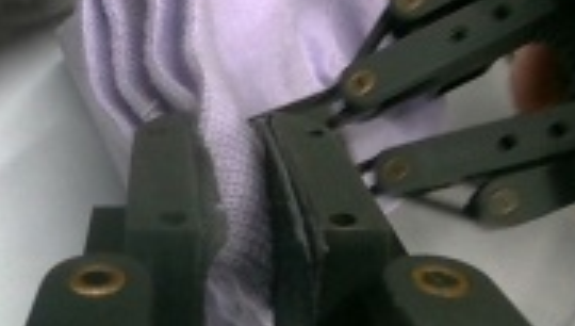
* **estimated depth of point <314, 183> (m):** 0.08
* **distance point <305, 209> to point <110, 260> (m):** 0.02
* **point <279, 321> z distance from camera (m):** 0.09
